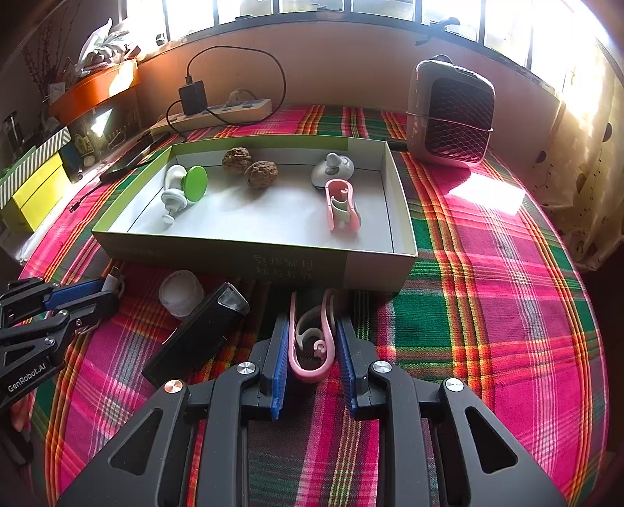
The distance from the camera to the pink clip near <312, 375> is 3.9 inches.
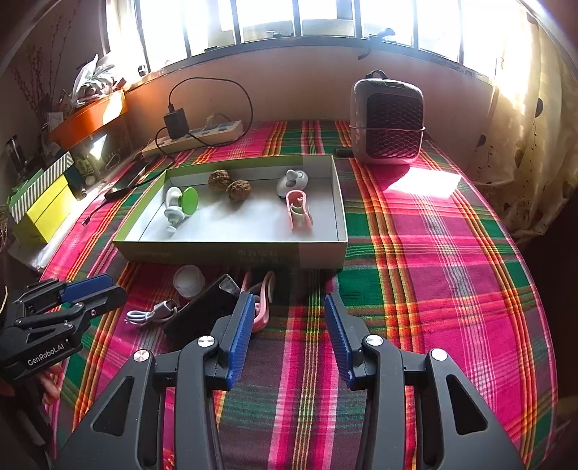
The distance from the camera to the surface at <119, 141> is 18.2 inches.
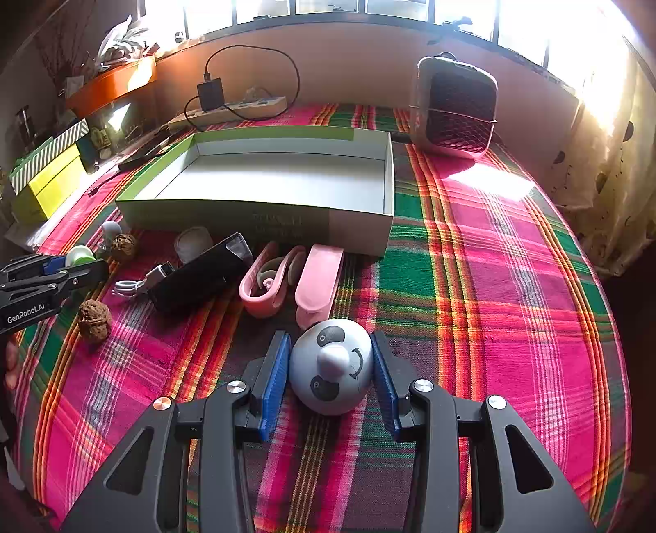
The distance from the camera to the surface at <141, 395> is 4.0 inches.
